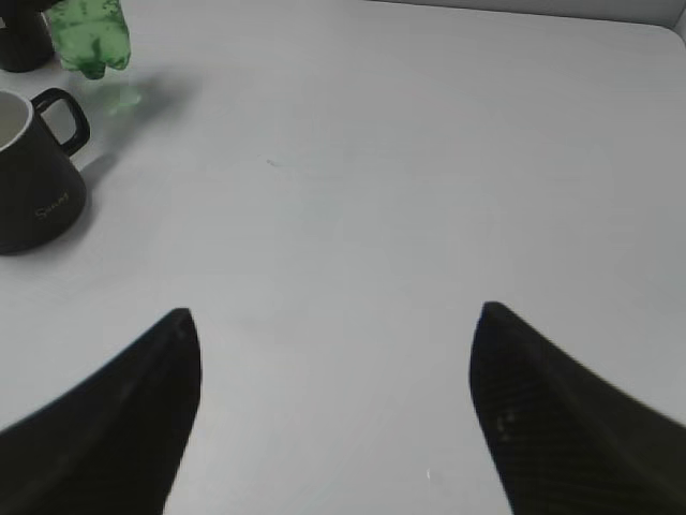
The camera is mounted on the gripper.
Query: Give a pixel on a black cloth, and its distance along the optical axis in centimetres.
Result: I can't find the black cloth in this picture.
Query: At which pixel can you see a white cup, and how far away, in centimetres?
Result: This image doesn't seem to have a white cup in it.
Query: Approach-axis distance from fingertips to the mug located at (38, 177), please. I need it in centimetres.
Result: Close to 25.8 centimeters.
